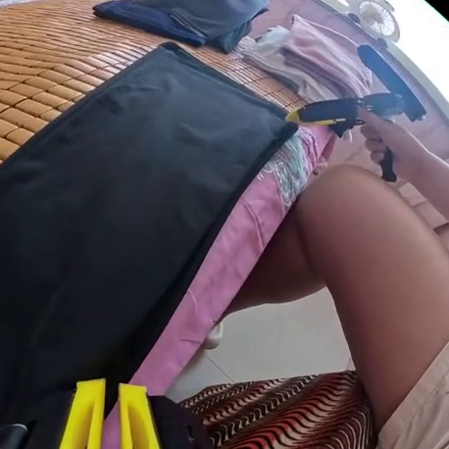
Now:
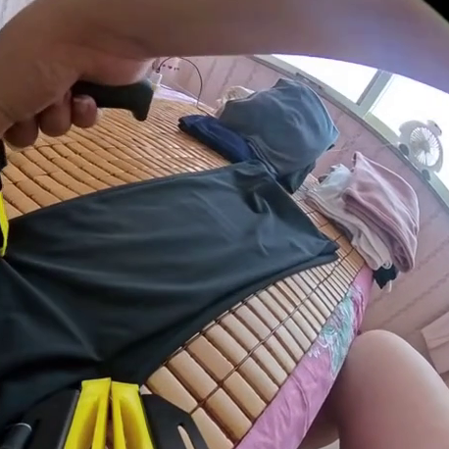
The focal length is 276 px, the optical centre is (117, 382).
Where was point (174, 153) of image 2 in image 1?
[93, 37]
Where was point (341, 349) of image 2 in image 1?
[291, 178]
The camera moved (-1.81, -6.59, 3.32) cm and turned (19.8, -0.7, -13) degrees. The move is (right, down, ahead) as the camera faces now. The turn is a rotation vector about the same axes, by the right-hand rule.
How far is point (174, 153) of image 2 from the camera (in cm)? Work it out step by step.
Same point in image 1: (93, 37)
Lens distortion: too large to triangulate
Depth ≈ 38.4 cm
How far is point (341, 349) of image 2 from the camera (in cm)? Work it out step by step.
Same point in image 1: (291, 178)
Lens distortion: too large to triangulate
Depth ≈ 29.4 cm
